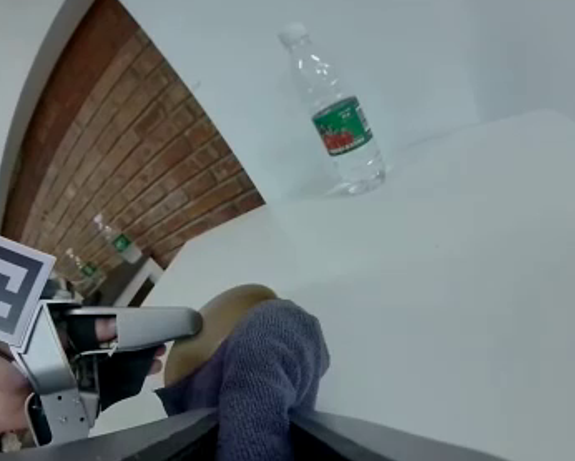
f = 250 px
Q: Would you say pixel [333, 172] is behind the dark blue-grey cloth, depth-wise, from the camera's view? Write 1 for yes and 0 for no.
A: 1
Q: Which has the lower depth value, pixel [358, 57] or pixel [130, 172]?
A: pixel [358, 57]
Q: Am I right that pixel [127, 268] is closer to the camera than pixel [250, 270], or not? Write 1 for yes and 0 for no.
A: 0
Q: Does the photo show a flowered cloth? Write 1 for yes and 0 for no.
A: 0
